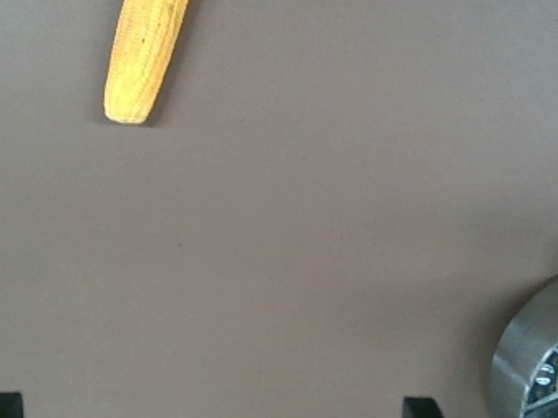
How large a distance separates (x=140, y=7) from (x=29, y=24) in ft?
0.372

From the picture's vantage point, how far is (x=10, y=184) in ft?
1.897

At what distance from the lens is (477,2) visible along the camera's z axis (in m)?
0.560

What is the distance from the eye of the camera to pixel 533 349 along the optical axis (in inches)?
22.71

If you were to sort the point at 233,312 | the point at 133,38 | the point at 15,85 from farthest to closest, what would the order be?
the point at 233,312, the point at 15,85, the point at 133,38

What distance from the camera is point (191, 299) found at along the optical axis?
609 millimetres

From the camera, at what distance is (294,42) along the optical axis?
561 mm

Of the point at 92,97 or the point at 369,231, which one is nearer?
the point at 92,97

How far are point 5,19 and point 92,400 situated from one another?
36.6 cm

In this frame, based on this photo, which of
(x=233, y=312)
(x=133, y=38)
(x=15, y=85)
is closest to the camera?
(x=133, y=38)

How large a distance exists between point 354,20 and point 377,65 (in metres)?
0.044

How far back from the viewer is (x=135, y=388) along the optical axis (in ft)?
2.054

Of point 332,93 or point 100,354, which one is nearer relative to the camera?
point 332,93

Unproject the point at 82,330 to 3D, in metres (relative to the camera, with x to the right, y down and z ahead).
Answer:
(-0.187, 0.116, 0.611)

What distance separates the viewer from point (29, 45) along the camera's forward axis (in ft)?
1.809

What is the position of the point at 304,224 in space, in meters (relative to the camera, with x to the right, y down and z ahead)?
(0.023, 0.014, 0.597)

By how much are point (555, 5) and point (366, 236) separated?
0.870 ft

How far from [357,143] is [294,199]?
0.252ft

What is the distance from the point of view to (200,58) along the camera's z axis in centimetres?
56.1

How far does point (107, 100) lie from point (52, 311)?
0.213 m

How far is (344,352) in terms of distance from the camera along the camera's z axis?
62.7cm

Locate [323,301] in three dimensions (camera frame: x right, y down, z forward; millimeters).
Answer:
(41, 87, 615)

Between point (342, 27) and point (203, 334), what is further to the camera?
point (203, 334)
